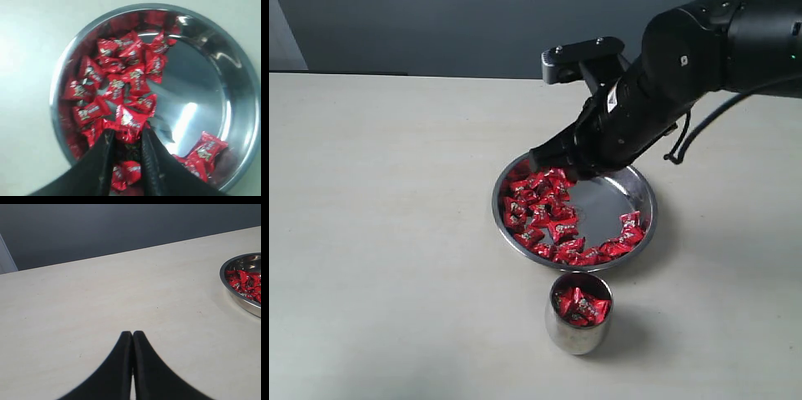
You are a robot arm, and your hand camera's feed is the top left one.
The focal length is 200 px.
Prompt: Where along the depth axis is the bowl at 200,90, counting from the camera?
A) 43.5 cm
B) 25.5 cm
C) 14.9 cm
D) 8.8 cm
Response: B

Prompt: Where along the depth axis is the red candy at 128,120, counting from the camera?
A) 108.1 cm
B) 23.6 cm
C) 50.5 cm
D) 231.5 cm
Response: B

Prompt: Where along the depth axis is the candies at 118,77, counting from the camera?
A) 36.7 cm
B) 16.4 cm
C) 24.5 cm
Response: C

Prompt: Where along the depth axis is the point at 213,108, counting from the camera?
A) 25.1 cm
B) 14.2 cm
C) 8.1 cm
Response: A

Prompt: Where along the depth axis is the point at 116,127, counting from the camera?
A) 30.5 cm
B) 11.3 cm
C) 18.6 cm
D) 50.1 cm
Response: B

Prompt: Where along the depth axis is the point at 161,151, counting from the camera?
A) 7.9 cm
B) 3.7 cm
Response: A

